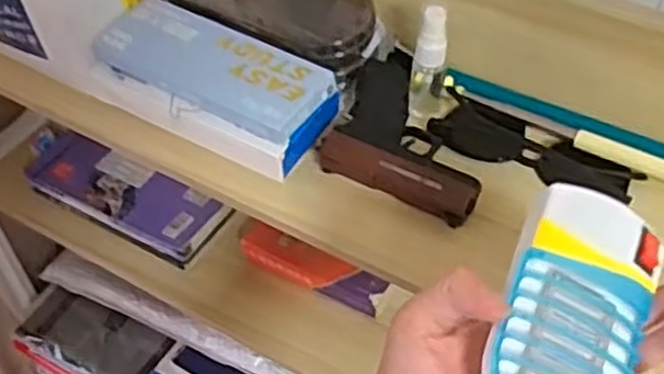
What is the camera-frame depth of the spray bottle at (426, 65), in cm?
54.6
